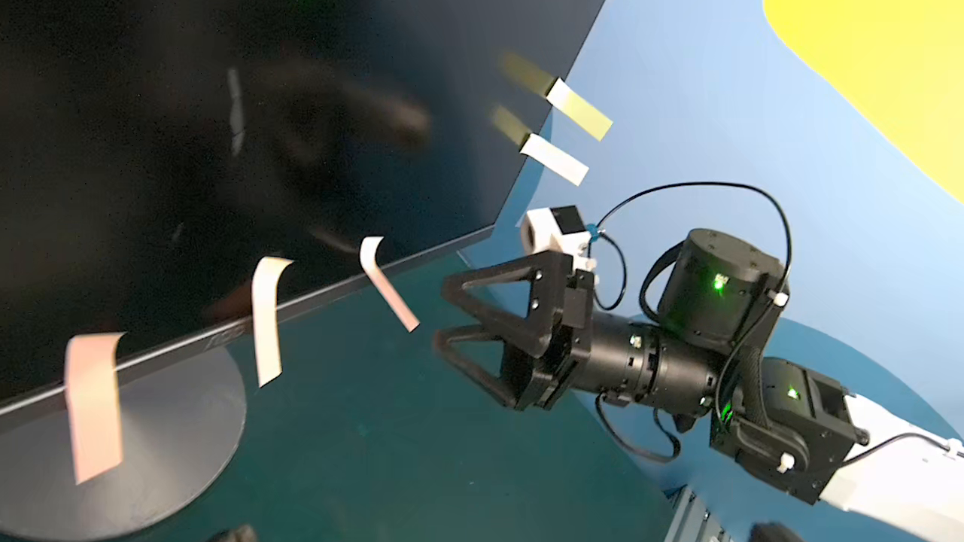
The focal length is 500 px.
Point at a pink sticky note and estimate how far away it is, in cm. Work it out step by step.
Position in the image: (90, 373)
Edge pixels: (93, 334), (93, 476)
Size in pixels = 476 − 334 = 142 px
Actual size ≈ 6.8 cm
Depth = focal length × actual size ÷ size in pixels = 500 × 6.8 ÷ 142 = 23.9 cm
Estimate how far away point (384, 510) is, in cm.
48.0
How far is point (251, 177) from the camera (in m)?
0.24
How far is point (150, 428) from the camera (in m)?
0.40
